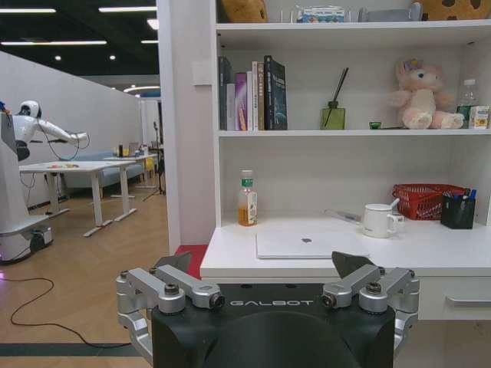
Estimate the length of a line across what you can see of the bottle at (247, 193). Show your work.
Physical size ≈ 20.4 cm
Edges: (247, 170), (247, 225)
Apparent size = 225 - 170 = 55 px
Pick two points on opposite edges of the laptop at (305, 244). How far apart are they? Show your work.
Physical size ≈ 30.9 cm
Edges: (256, 244), (362, 244)
Apparent size = 362 - 256 = 106 px
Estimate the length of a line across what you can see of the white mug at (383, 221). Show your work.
Physical size ≈ 10.7 cm
Edges: (383, 204), (383, 237)
Apparent size = 237 - 204 = 33 px
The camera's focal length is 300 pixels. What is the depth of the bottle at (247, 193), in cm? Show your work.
Distance = focal length × physical size / apparent size = 300 × 20.4 / 55 = 111.3 cm
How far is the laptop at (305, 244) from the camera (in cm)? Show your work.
Distance = focal length × physical size / apparent size = 300 × 30.9 / 106 = 87.5 cm
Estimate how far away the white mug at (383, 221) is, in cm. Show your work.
Distance = focal length × physical size / apparent size = 300 × 10.7 / 33 = 97.3 cm
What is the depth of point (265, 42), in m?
1.119
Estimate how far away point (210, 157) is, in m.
1.301
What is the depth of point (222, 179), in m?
1.155
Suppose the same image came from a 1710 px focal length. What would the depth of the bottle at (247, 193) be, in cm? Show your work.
Distance = focal length × physical size / apparent size = 1710 × 20.4 / 55 = 634.3 cm
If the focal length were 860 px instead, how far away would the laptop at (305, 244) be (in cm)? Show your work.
Distance = focal length × physical size / apparent size = 860 × 30.9 / 106 = 250.7 cm
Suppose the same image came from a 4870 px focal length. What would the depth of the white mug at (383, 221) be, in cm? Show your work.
Distance = focal length × physical size / apparent size = 4870 × 10.7 / 33 = 1579.1 cm
